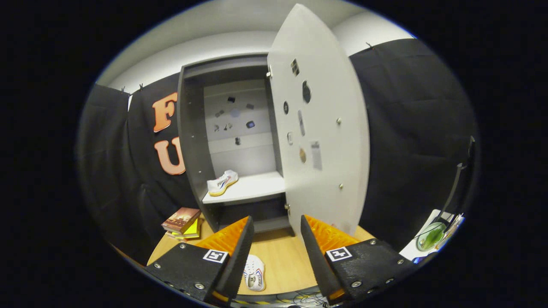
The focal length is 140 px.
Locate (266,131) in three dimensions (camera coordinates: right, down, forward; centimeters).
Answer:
(-5.6, -16.2, 69.1)

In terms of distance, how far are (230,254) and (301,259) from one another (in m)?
0.478

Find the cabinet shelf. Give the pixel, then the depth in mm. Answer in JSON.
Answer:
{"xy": [252, 190], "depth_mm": 469}

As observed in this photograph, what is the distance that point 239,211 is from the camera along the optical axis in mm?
587

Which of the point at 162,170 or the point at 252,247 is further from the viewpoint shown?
the point at 162,170

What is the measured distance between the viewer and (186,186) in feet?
2.463

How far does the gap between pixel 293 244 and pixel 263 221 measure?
6.76 inches

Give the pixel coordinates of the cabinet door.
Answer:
[319,124]

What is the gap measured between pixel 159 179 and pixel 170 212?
0.299 meters

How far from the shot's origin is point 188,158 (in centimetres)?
39.2

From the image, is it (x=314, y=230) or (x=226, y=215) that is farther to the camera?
(x=226, y=215)

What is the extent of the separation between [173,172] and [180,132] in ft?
1.812

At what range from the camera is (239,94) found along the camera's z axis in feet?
2.085

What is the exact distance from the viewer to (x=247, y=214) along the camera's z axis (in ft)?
1.856

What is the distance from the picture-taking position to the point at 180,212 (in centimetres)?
58.0

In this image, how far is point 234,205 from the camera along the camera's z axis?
2.098 ft

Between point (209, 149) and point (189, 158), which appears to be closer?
point (189, 158)

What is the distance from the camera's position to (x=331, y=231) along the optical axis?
96 millimetres

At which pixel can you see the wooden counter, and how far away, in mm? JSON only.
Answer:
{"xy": [282, 257], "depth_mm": 402}

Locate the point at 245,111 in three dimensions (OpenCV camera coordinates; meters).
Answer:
(-0.162, -0.276, 0.658)
